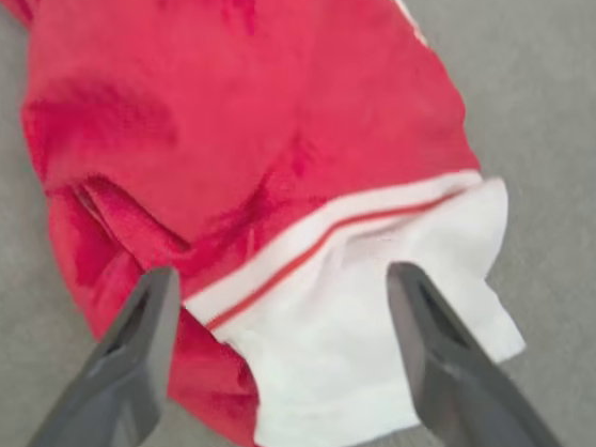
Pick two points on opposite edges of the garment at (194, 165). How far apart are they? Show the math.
Physical size ≈ 18.6 cm
Endpoints: (50, 236), (431, 50)
Size in the image = √((431 − 50)² + (236 − 50)²) = 424 px
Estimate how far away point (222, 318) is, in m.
0.190
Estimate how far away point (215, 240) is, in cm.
20.6
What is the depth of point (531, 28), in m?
0.322
